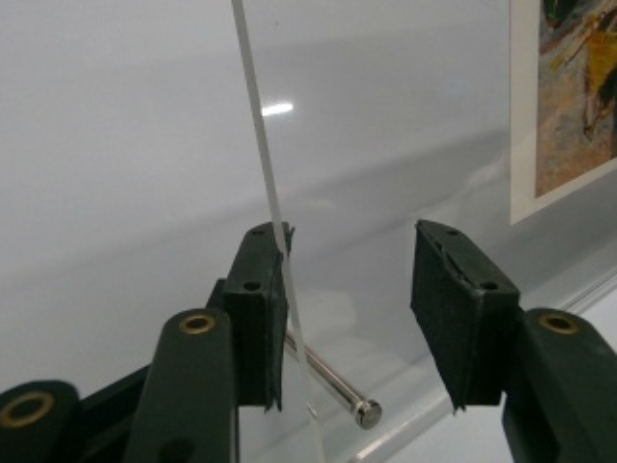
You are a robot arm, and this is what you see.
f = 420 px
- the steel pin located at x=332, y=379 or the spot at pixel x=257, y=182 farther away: The spot at pixel x=257, y=182.
